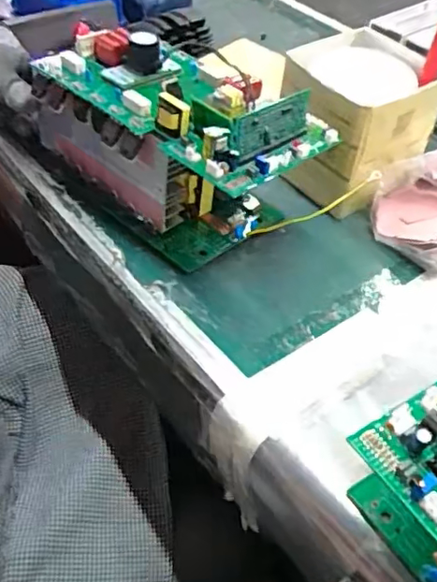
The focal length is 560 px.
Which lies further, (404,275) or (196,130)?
(404,275)

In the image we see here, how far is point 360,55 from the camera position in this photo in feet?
1.71

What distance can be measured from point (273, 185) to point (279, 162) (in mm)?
133

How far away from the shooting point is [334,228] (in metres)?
0.52

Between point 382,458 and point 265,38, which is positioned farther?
point 265,38

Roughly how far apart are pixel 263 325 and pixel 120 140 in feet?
0.58

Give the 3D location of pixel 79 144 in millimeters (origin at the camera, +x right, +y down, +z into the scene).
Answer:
(-124, -129, 512)

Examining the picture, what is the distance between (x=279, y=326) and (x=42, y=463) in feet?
0.97

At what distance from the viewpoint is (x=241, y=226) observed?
0.50 metres

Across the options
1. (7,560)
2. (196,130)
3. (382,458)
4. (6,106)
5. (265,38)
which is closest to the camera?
(382,458)

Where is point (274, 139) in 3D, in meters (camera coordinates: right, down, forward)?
(0.041, -0.110, 0.425)

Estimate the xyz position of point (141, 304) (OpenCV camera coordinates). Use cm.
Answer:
(-6.0, 1.1, 44.0)

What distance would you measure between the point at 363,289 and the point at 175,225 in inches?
6.59

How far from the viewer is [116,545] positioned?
0.51 meters

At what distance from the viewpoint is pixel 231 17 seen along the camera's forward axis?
77.4 cm

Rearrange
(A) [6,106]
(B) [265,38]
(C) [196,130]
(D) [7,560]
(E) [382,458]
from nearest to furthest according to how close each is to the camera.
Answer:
(E) [382,458] < (C) [196,130] < (D) [7,560] < (A) [6,106] < (B) [265,38]

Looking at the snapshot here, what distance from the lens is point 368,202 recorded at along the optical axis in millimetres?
538

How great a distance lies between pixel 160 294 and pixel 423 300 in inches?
8.54

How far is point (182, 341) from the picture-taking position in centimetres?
41.7

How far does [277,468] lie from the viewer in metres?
0.36

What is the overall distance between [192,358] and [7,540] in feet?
0.84

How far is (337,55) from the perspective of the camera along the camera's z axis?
50.3 centimetres

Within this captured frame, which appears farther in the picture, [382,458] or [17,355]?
[17,355]
